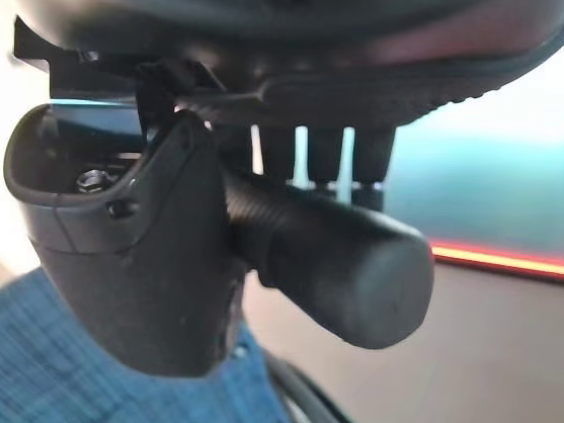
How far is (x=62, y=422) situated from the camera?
135mm

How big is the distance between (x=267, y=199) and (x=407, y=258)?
0.136ft

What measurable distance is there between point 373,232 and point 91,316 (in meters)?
0.07

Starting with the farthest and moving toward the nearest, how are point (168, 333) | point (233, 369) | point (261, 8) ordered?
point (233, 369)
point (168, 333)
point (261, 8)

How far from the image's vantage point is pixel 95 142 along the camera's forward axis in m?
0.06

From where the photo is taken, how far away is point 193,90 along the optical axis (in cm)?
6.4

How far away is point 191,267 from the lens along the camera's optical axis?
70 millimetres

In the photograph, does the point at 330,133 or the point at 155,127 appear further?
the point at 330,133

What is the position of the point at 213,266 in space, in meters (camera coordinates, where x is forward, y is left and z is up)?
(0.076, 0.017, -0.014)

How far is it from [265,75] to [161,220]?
3.4 centimetres

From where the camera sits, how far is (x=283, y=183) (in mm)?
98

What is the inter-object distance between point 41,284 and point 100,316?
0.09m

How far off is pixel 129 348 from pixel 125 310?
0.01 m

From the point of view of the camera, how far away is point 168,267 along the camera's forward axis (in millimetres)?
66

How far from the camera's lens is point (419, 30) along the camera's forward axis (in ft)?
0.16

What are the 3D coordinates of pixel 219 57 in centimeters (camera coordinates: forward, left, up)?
(5.2, 1.0, 2.6)

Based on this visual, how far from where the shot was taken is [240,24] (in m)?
0.05

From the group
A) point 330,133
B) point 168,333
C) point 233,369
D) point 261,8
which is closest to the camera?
point 261,8

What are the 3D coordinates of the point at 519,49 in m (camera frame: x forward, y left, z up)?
(0.053, -0.041, 0.028)

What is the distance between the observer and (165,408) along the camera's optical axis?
0.561 ft

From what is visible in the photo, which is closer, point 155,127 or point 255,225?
point 155,127

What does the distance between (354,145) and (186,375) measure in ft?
0.29
